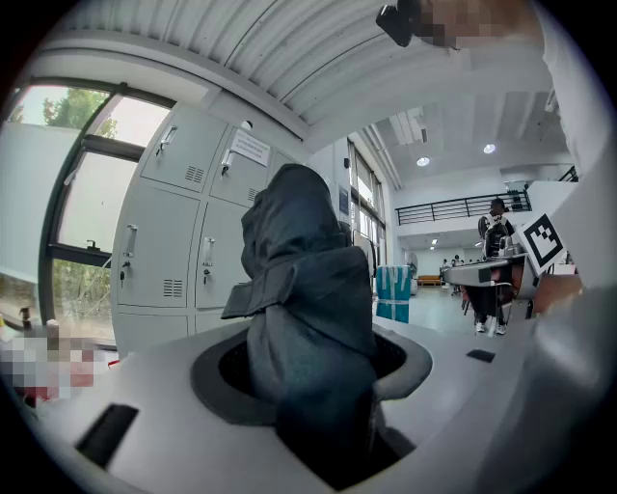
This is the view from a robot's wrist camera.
At what distance from the camera does the umbrella appear?
7 cm.
